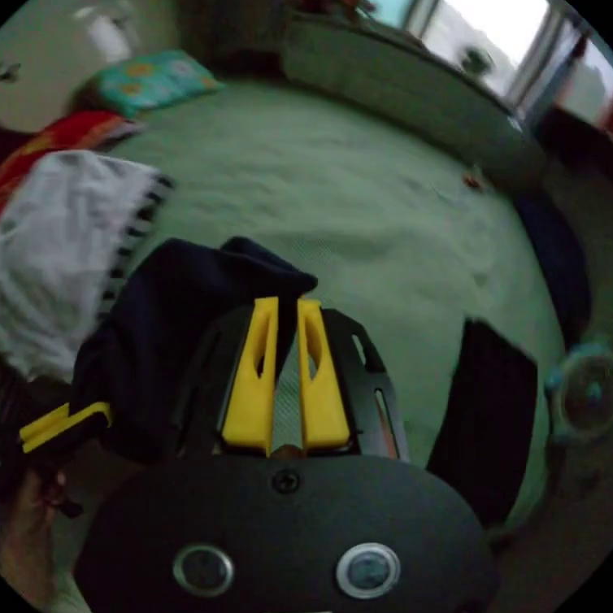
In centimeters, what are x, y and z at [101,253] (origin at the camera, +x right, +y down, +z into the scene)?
(-31.1, -8.3, 25.4)

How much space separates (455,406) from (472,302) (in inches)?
10.66

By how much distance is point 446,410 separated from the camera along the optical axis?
347 millimetres

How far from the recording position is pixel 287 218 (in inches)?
17.77

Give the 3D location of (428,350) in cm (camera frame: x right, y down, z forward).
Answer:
(23.1, 8.2, 39.0)

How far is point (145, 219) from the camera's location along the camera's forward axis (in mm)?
323

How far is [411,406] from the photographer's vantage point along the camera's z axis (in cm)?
33.9

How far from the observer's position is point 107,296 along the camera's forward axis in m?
0.282

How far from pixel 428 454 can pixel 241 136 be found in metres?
0.925

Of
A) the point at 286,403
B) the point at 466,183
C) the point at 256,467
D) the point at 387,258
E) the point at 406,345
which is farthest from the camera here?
the point at 466,183

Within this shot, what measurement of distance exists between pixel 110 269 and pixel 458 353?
64.7 cm

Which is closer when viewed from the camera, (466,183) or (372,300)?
(372,300)

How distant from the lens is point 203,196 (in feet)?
1.424

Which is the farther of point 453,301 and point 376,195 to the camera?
point 376,195

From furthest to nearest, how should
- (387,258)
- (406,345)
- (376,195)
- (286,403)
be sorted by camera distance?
(376,195) > (387,258) > (406,345) > (286,403)

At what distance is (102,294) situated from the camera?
263mm

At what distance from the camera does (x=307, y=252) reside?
0.429 metres

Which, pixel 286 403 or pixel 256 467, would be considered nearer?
pixel 256 467

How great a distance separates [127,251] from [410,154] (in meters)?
1.076

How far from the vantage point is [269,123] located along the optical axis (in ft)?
2.135

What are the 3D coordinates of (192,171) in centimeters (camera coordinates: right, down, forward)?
(-27.9, -33.6, 46.4)

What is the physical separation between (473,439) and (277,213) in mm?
581

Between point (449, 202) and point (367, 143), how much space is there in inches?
15.21
